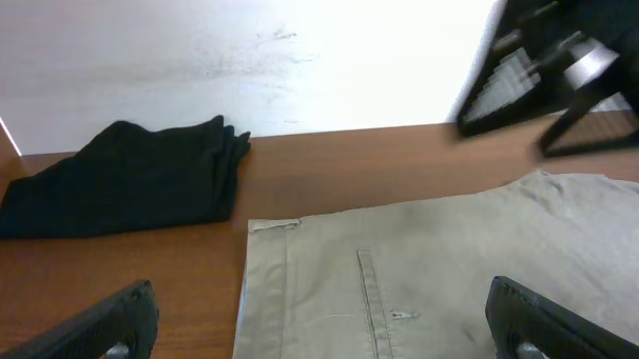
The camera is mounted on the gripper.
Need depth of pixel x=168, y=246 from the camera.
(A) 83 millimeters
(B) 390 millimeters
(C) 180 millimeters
B
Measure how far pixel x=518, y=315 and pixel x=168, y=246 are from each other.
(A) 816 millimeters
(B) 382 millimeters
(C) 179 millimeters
B
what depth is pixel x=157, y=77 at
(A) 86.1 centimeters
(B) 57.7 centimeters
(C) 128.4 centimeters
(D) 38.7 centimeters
B
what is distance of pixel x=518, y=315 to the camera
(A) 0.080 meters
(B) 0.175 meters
A
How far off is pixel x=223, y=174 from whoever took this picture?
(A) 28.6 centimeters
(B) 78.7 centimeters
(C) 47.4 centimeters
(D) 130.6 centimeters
C
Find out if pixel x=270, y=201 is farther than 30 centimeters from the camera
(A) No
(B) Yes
B
